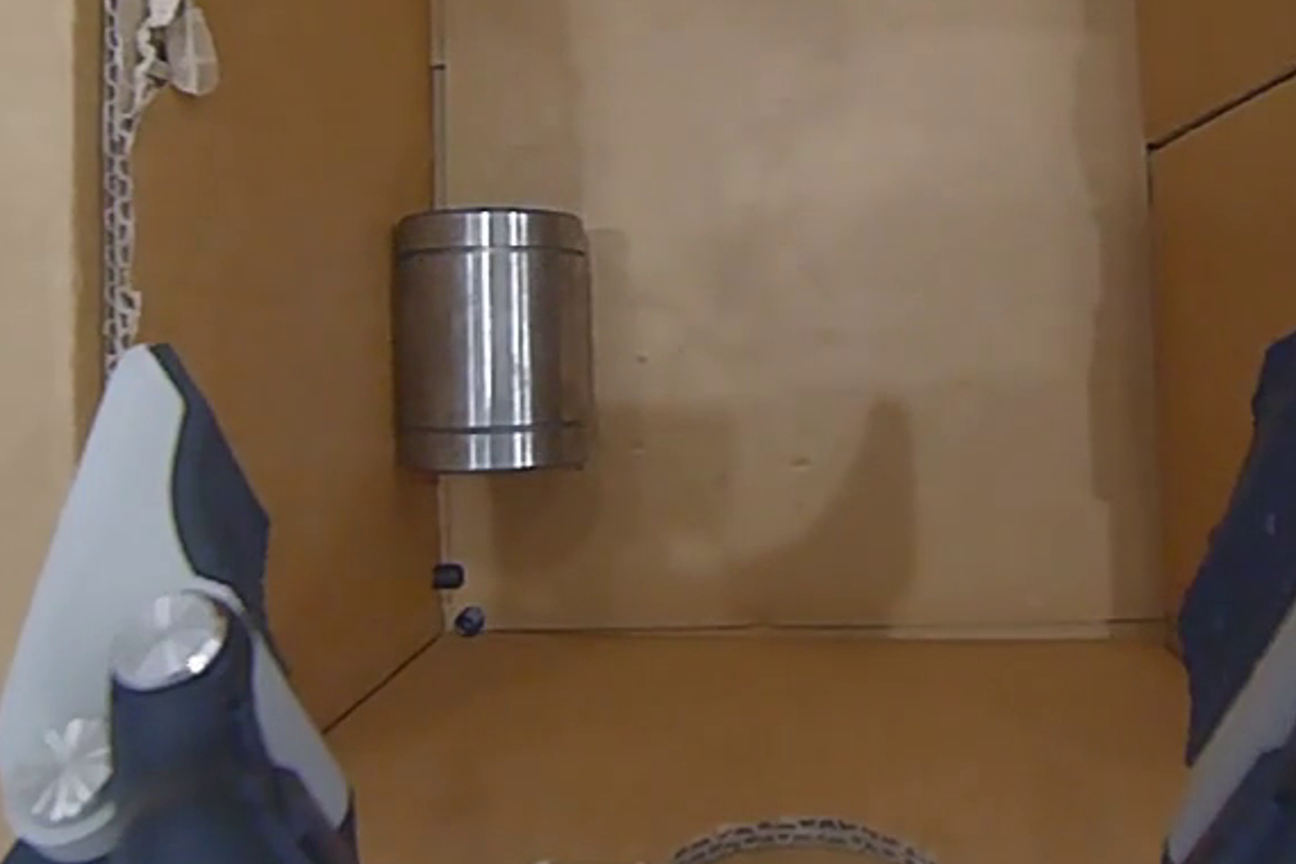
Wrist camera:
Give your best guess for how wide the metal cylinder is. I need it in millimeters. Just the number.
51

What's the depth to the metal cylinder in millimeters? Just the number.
287

